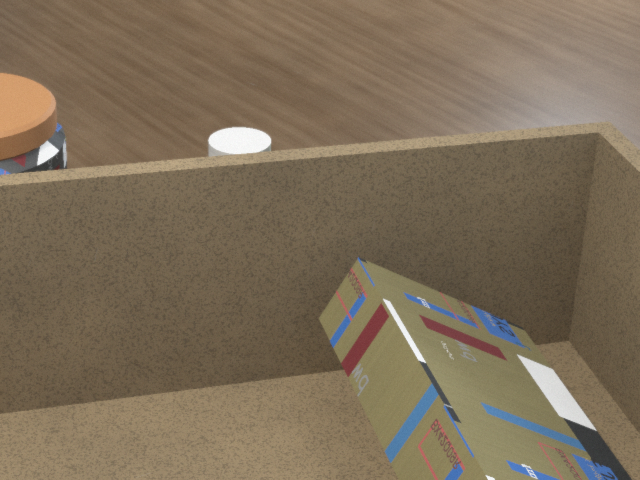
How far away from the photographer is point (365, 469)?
62.2 centimetres

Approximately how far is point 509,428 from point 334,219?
144 millimetres

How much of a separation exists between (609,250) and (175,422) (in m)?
0.218

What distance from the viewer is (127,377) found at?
0.658 meters

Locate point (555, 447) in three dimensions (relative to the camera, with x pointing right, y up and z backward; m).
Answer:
(0.093, -0.082, -0.558)

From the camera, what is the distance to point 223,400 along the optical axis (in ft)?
2.178

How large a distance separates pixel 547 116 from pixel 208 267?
40.1cm

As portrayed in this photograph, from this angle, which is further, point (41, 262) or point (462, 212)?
point (462, 212)

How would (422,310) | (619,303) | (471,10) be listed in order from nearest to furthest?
1. (422,310)
2. (619,303)
3. (471,10)

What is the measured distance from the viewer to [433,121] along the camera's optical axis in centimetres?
95.6

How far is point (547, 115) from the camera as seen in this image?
0.971 m

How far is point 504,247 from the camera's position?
26.74 inches

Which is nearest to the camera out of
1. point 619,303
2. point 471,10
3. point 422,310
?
point 422,310

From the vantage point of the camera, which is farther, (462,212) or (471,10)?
(471,10)

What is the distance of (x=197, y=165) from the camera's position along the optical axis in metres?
0.617

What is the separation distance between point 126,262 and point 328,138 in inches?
12.68

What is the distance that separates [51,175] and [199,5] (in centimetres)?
55.9

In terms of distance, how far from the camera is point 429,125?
0.950 meters

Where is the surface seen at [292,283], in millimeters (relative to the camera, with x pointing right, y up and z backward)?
(-13, -20, -657)

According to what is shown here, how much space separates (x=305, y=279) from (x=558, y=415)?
5.39 inches

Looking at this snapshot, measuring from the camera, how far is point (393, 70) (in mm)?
1032

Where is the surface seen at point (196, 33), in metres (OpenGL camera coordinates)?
(-0.095, 0.159, -1.084)
